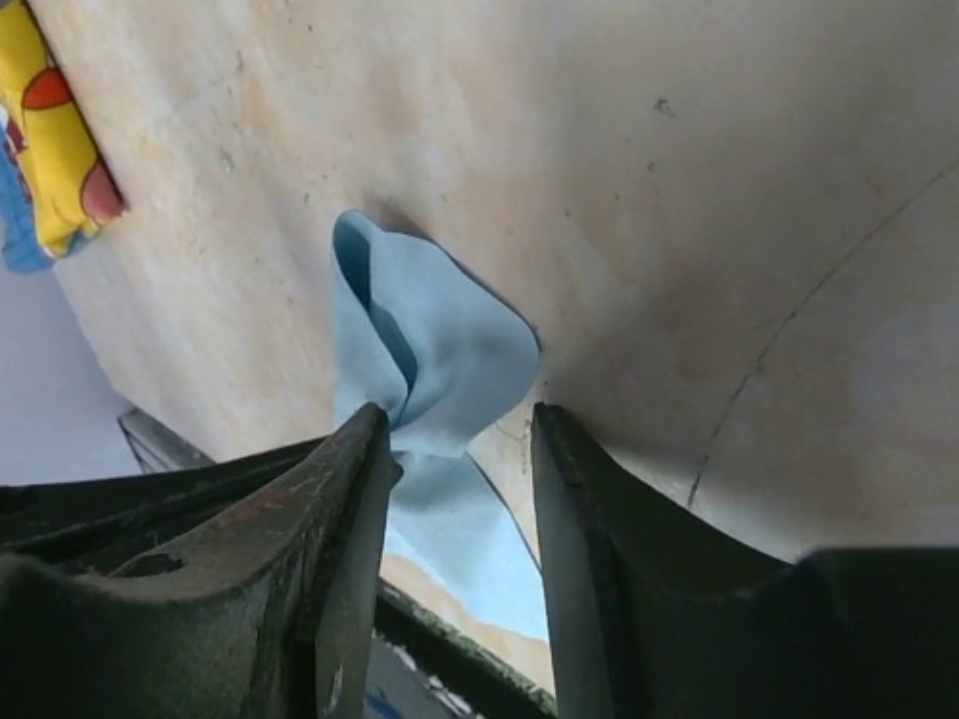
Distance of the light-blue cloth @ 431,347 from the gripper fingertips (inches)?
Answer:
About 0.9in from the light-blue cloth @ 431,347.
